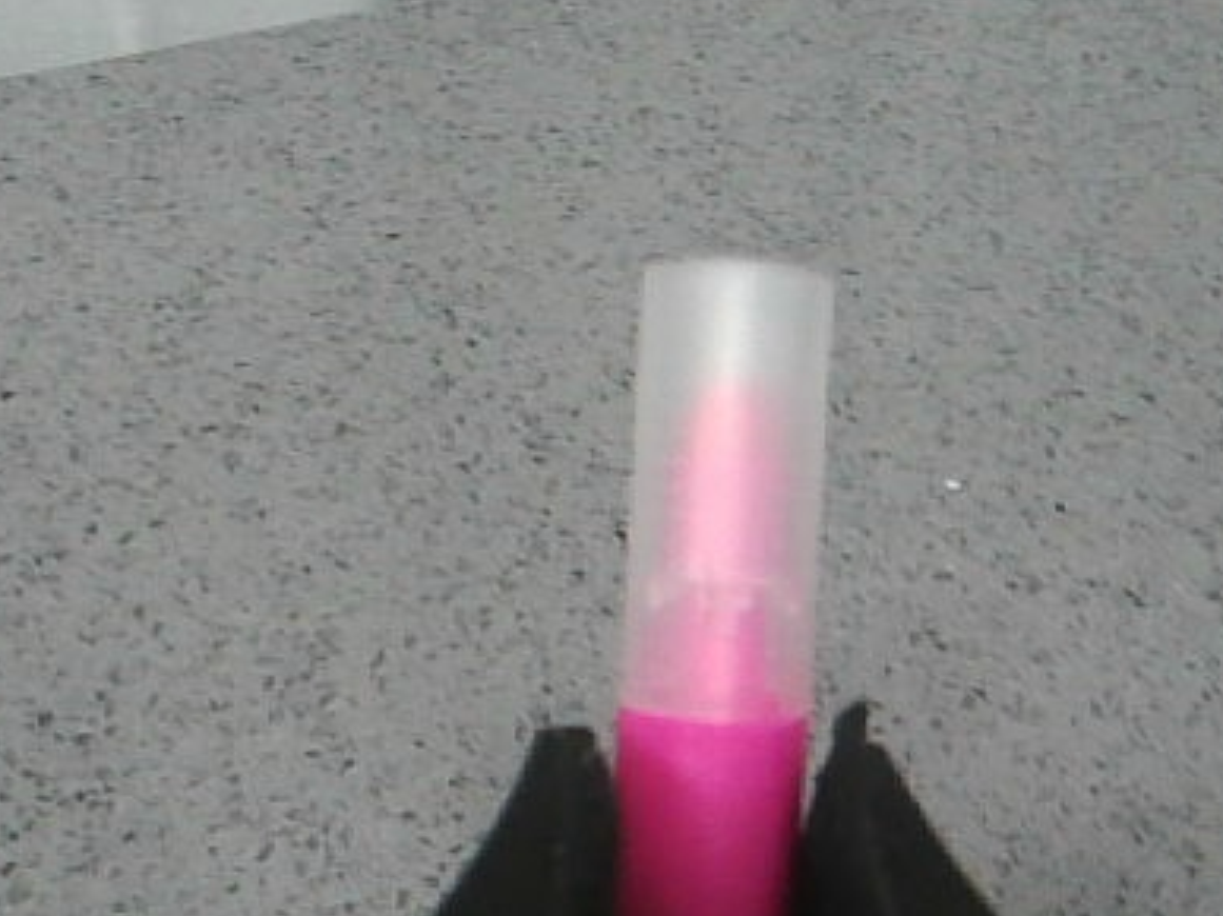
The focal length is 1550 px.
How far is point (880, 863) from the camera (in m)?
0.09
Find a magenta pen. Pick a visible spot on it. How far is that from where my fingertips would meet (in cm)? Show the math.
Where the fingertips would meet: pixel (711, 853), depth ≈ 11.6 cm
Magenta pen: pixel (731, 339), depth ≈ 10.3 cm
Forward = object depth - fingertip depth = 10.3 - 11.6 = -1.3 cm
Right of the fingertips ≈ 0.1 cm
Down from the fingertips ≈ -3.8 cm
Straight-line distance = sqrt(forward^2 + right^2 + down^2) = sqrt((-1.3)^2 + 0.1^2 + (-3.8)^2) = 4.0 cm
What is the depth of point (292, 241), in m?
0.35
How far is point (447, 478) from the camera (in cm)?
30.2
